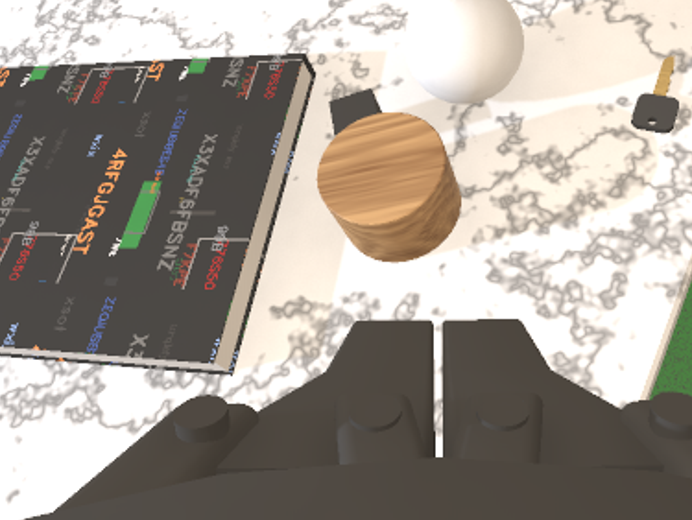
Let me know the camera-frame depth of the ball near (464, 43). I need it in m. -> Roughly 0.296 m
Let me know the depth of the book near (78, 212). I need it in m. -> Roughly 0.366 m
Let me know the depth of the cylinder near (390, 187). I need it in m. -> Roughly 0.289 m
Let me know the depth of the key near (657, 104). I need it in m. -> Roughly 0.304 m
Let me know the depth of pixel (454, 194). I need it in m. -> Roughly 0.305 m
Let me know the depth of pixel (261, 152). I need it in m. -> Roughly 0.346 m
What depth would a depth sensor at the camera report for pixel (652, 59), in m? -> Roughly 0.318 m
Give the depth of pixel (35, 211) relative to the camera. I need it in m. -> Roughly 0.376 m
